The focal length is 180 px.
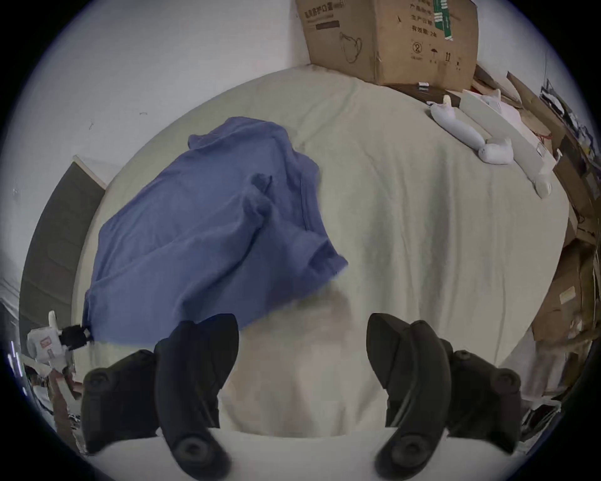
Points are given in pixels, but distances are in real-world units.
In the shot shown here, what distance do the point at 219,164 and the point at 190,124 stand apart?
1.490 ft

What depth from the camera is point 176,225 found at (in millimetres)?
241

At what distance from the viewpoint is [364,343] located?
0.126 metres

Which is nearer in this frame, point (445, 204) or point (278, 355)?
point (278, 355)

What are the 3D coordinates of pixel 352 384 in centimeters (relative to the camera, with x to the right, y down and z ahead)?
(4.3, 11.9, 11.2)

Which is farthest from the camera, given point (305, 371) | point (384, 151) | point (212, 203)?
point (212, 203)

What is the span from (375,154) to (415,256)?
0.486 ft

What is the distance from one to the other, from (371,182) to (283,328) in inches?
7.26

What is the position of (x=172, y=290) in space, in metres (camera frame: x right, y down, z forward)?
(-0.170, 0.066, 0.191)

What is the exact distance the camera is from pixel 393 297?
13.6 centimetres

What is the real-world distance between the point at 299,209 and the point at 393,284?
123 mm

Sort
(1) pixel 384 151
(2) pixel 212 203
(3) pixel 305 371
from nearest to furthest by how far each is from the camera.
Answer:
(3) pixel 305 371
(1) pixel 384 151
(2) pixel 212 203

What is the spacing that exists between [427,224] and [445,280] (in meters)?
0.062

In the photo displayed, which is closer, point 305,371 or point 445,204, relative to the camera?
point 305,371

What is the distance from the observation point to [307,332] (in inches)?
5.50

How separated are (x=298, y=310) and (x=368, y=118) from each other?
325mm

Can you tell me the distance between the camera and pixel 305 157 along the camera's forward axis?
225mm

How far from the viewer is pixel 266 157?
0.790 feet

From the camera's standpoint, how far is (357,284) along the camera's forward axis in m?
0.149

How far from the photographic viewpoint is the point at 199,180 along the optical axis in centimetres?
26.1

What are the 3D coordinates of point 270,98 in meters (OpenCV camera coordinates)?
(-0.084, -0.400, 0.391)

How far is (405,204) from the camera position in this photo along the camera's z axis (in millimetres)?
172

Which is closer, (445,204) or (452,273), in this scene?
(452,273)
